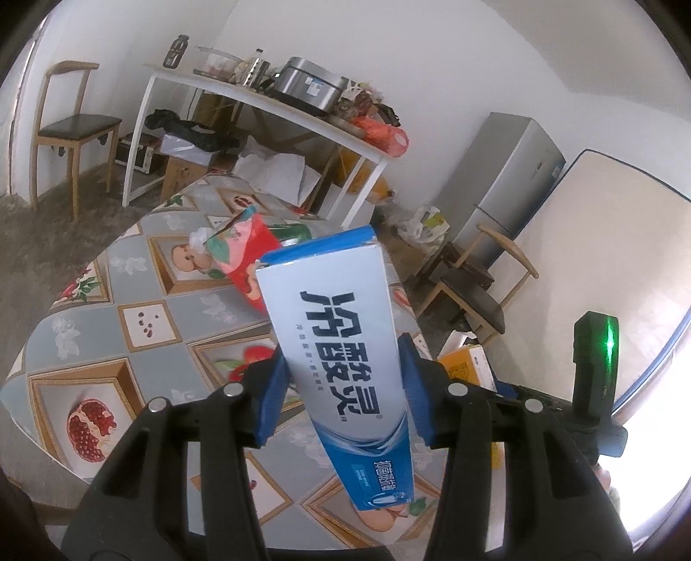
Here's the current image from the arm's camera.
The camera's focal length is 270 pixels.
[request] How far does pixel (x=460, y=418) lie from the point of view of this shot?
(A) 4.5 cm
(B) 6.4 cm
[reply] B
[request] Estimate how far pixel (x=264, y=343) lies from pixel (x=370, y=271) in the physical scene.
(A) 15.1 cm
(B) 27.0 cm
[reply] B
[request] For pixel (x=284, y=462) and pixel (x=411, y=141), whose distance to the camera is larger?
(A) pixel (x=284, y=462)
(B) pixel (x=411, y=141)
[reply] B
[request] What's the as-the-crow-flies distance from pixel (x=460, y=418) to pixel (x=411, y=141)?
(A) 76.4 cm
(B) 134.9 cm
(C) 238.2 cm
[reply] C
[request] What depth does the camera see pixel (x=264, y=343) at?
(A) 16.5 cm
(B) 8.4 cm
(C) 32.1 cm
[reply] C
